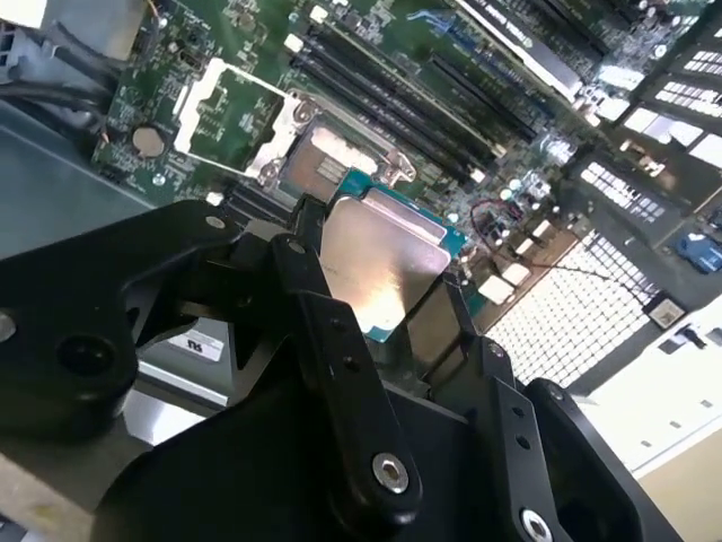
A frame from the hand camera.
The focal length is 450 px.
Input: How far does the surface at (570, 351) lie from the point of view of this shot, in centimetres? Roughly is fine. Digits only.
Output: 27
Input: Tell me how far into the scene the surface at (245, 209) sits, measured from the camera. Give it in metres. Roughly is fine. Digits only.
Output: 0.33
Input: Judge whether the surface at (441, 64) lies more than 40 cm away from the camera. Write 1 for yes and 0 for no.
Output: 0
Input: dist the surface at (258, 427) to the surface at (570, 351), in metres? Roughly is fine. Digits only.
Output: 0.25
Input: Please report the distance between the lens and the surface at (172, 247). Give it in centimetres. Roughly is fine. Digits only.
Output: 9
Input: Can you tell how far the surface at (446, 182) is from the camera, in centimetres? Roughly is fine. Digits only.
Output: 32
